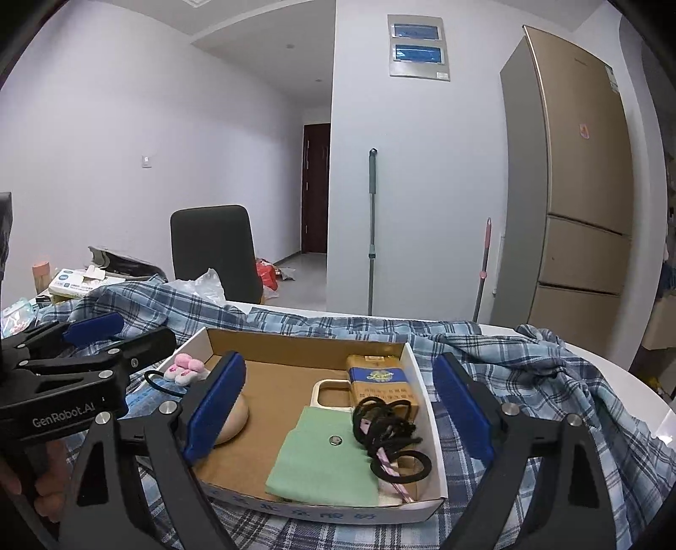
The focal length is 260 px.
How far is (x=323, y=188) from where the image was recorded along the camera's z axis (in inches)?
154.55

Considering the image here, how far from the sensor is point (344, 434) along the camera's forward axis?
0.176 meters

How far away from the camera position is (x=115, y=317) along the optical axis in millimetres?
153

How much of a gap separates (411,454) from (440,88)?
1.505 meters

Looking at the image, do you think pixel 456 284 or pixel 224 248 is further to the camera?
pixel 456 284

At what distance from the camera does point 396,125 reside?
1.134 m

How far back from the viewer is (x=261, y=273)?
8.303ft

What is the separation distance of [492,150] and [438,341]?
4.013 ft

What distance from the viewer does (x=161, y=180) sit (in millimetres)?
1484

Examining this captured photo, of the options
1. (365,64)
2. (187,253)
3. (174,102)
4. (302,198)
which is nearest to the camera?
(187,253)

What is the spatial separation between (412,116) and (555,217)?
2.821 ft

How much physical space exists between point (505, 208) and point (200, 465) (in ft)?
4.789

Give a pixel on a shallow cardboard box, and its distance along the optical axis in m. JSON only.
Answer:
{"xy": [296, 342], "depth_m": 0.278}

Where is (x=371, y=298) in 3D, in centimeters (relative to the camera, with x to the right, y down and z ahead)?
(18.7, 8.8, 141.5)

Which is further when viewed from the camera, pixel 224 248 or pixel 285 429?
pixel 224 248

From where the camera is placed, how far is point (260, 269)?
8.314 ft

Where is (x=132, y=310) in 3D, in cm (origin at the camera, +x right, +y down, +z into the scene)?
(-28.0, 3.8, 27.2)

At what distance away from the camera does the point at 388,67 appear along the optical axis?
1.030 m
